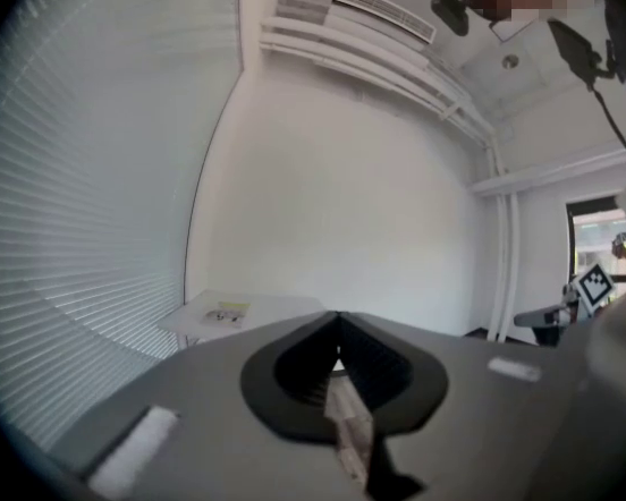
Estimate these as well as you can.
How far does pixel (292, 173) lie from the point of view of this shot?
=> 1146 millimetres
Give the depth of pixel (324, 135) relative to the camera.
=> 1178 millimetres
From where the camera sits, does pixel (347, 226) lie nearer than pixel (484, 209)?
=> yep
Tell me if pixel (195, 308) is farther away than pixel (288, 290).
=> nope
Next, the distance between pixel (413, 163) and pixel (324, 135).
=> 874 millimetres
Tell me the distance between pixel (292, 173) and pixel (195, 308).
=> 1031 millimetres
